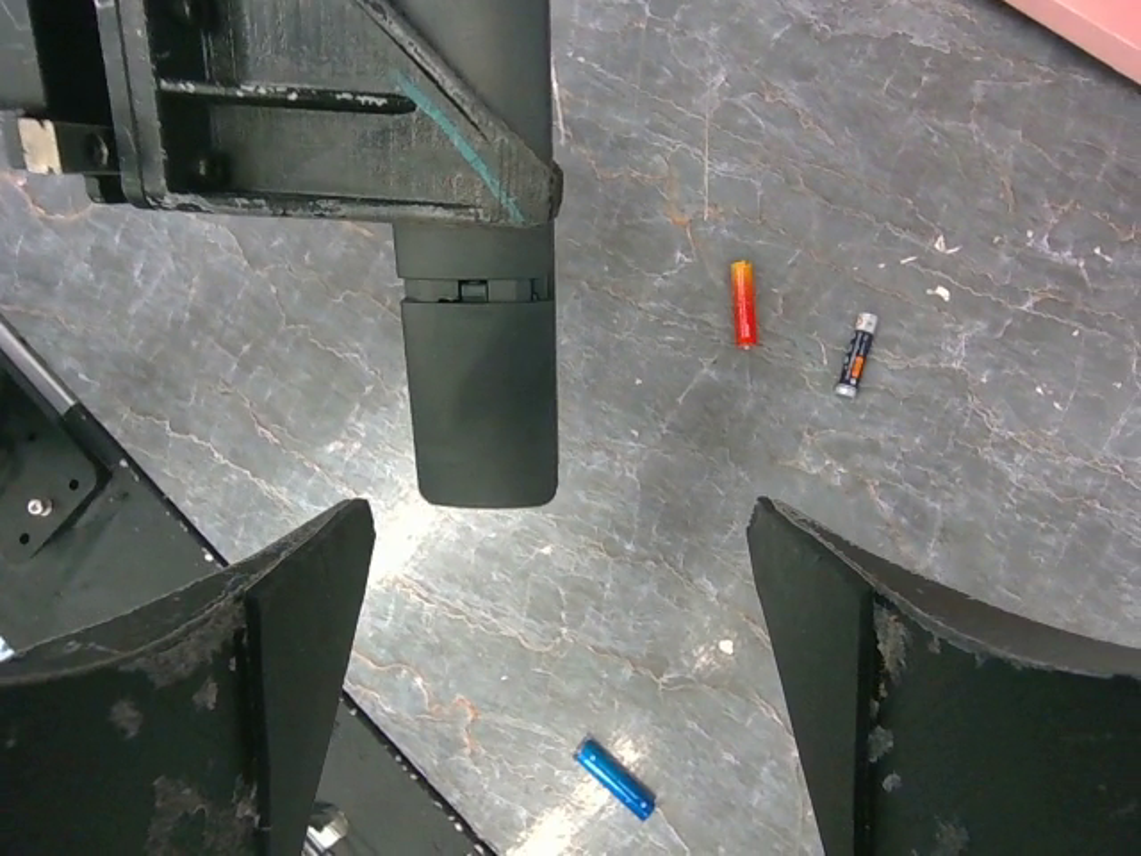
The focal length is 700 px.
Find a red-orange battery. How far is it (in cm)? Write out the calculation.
Position in the image: (746, 330)
Edge pixels: (740, 261), (748, 346)
Size in the image = sqrt((748 - 740)^2 + (346 - 261)^2) = 85 px
Actual size: about 4.4 cm
Depth = focal length * actual size / size in the image = 700 * 4.4 / 85 = 36.2 cm
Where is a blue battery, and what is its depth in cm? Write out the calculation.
Position in the image: (592, 757)
Edge pixels: (581, 746), (651, 811)
Size in the image = sqrt((651 - 581)^2 + (811 - 746)^2) = 96 px
Actual size: about 4.3 cm
Depth = focal length * actual size / size in the image = 700 * 4.3 / 96 = 31.4 cm
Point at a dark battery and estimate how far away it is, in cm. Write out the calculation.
Position in the image: (858, 355)
Edge pixels: (844, 396), (870, 315)
Size in the image = sqrt((870 - 844)^2 + (396 - 315)^2) = 85 px
Actual size: about 4.2 cm
Depth = focal length * actual size / size in the image = 700 * 4.2 / 85 = 34.6 cm
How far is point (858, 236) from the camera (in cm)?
35.1
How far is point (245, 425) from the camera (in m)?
0.38
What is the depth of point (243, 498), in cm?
37.6
